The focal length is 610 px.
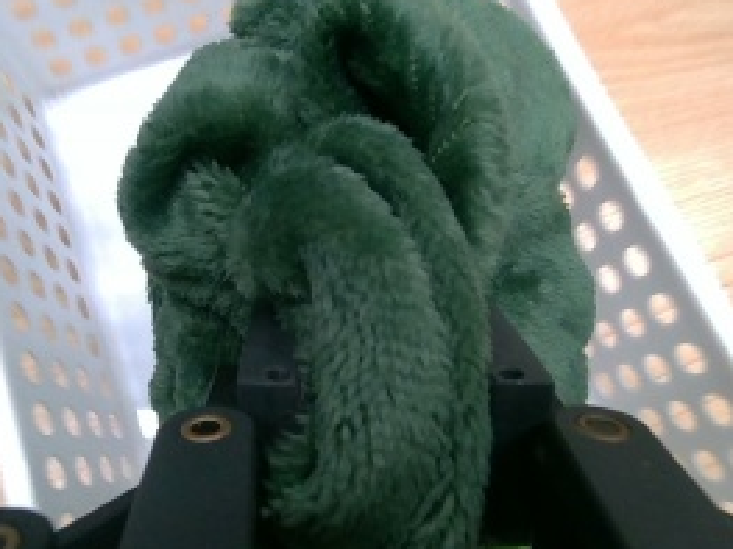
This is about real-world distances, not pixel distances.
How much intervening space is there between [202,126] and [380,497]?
57 millimetres

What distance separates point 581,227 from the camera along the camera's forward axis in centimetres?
18.8

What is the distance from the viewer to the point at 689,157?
25.1 centimetres

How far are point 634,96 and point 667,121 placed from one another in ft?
0.054

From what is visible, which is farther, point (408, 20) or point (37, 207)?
point (37, 207)

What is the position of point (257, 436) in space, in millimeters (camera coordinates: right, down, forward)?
(-14, 20, 73)

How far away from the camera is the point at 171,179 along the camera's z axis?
93 millimetres

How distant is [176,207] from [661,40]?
24.5 cm

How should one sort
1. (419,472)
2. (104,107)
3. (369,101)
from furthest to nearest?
(104,107), (369,101), (419,472)

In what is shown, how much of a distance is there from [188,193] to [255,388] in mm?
35

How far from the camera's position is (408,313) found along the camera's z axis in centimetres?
7.2

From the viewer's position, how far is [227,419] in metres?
0.074

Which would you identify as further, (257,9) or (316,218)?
(257,9)

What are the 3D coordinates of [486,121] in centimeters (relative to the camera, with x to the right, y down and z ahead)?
(1.7, -2.2, 8.8)

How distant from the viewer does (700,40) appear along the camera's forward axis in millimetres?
268

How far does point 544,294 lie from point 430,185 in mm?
48

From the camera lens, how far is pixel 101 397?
0.186 meters

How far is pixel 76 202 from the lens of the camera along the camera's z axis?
0.738ft

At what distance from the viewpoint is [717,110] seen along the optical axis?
0.848ft

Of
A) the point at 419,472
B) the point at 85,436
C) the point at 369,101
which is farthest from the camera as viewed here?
the point at 85,436

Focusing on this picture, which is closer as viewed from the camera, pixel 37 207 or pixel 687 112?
pixel 37 207

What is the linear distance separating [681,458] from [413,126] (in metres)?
0.141

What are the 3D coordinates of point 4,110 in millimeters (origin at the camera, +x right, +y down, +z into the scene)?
(-122, -56, 194)
